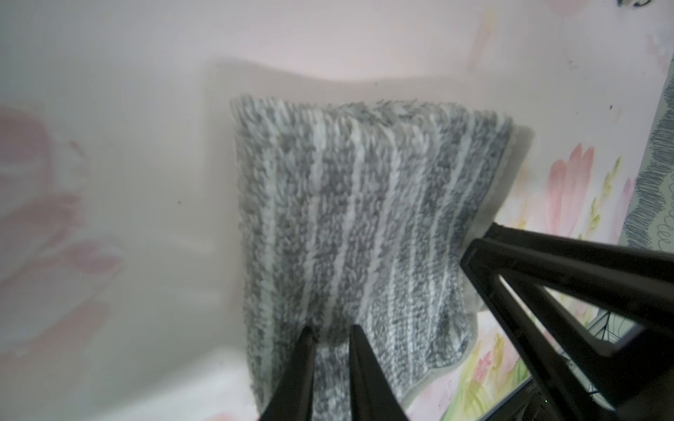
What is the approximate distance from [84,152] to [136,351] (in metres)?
0.061

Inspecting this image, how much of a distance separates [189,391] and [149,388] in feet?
0.045

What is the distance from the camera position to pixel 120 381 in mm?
79

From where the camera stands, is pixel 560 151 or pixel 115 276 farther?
pixel 560 151

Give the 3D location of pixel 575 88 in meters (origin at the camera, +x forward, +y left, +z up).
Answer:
(0.177, -0.182, 0.083)

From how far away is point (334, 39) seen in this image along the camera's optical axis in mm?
87

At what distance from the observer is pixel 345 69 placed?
3.58 inches

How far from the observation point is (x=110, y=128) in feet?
0.213

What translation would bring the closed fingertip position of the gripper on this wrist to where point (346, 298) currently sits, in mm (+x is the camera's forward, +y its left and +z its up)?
(1, -5, 15)

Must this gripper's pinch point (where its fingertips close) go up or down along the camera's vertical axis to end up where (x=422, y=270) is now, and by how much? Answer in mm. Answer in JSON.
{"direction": "up", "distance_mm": 21}

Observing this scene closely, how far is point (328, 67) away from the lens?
8.8 centimetres

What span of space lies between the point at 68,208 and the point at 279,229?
0.057 meters

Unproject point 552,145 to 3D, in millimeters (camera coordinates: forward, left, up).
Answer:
(183, -170, 44)

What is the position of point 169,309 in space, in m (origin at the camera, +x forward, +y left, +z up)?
(0.081, 0.057, -0.034)

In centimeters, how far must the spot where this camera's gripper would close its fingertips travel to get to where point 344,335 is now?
0.7

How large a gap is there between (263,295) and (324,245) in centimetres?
2.8

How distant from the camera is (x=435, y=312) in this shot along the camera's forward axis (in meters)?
0.131

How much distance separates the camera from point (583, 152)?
0.215 meters

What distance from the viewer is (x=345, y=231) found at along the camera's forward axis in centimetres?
8.7

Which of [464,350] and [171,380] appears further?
[464,350]

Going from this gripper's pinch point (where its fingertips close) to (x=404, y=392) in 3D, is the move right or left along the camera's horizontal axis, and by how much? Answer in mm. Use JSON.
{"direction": "right", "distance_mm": 39}

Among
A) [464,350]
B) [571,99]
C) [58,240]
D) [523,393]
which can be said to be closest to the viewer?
[58,240]

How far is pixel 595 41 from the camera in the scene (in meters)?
0.177

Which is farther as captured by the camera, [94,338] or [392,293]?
[392,293]

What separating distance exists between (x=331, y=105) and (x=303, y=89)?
12 millimetres

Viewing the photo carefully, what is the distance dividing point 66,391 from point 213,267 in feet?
0.173

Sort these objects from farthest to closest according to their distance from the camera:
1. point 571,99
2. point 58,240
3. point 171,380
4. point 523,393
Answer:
point 523,393 > point 571,99 > point 171,380 > point 58,240
